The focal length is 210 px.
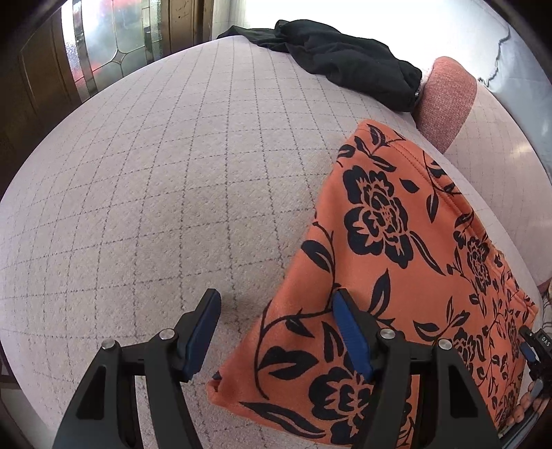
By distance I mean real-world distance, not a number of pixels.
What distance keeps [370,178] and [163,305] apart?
181 millimetres

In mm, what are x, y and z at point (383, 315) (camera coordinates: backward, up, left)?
(-121, -52, -72)

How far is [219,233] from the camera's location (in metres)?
0.14

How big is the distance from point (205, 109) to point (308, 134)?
0.12 meters

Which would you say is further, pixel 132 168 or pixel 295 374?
pixel 132 168

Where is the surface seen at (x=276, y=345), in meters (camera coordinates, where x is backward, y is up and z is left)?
(-0.102, -0.058, -0.001)

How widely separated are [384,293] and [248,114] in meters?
0.22

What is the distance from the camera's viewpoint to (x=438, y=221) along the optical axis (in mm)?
163

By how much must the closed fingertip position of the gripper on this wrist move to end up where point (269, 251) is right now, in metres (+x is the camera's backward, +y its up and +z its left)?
(-0.013, 0.024, 0.003)

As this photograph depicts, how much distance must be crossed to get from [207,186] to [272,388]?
5.78 inches

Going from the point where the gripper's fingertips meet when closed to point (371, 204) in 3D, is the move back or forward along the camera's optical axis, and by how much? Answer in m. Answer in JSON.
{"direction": "forward", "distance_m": 0.021}

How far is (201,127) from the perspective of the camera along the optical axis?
0.19 meters

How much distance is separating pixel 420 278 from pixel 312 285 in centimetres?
9.6

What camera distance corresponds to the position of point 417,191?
17.0 cm

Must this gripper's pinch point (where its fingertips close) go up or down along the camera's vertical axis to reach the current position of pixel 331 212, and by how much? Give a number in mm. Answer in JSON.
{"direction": "up", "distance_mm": 51}

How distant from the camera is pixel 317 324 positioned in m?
0.11

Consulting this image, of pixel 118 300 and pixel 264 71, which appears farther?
pixel 264 71

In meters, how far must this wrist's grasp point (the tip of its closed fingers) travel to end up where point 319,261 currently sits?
0.03

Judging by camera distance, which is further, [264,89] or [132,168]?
[264,89]

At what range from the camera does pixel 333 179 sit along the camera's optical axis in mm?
152

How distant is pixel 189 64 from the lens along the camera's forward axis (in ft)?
0.88

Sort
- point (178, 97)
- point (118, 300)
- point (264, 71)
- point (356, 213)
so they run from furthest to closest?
point (264, 71) > point (178, 97) > point (356, 213) > point (118, 300)

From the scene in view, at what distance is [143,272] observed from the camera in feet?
0.39

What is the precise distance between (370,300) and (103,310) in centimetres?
17.8

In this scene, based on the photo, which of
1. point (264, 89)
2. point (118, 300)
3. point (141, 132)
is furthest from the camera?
point (264, 89)

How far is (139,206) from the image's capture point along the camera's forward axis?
0.456 ft

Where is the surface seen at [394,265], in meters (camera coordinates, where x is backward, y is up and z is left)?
(-0.136, -0.021, -0.087)
